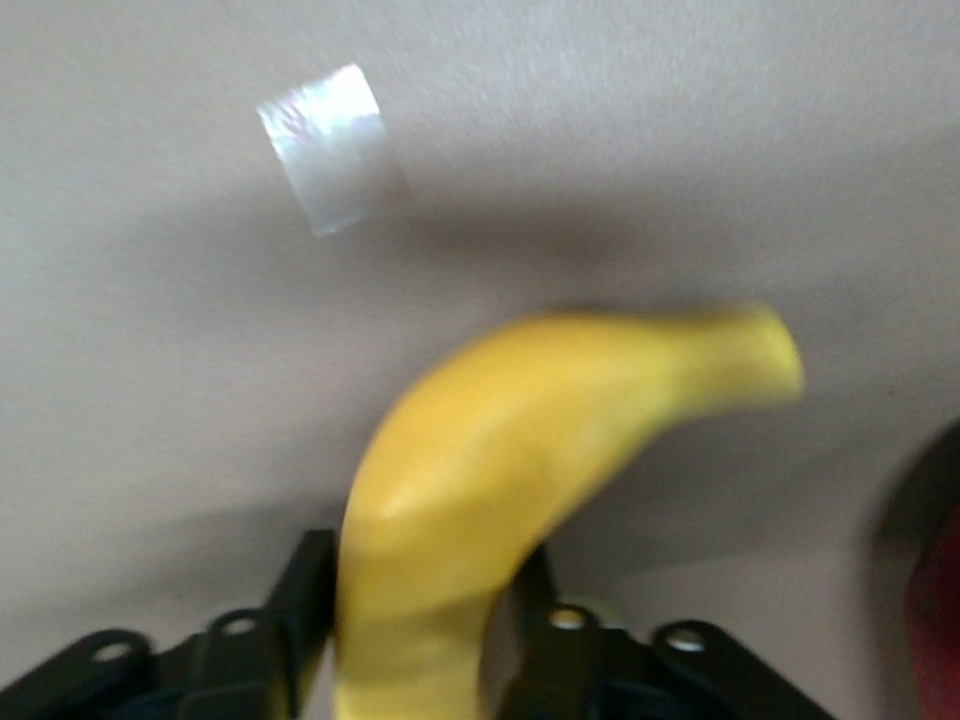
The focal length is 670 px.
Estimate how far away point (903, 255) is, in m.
0.140
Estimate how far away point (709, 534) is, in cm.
15.8
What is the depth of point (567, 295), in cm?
14.6
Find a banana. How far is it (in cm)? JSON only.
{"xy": [509, 434], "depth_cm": 12.3}
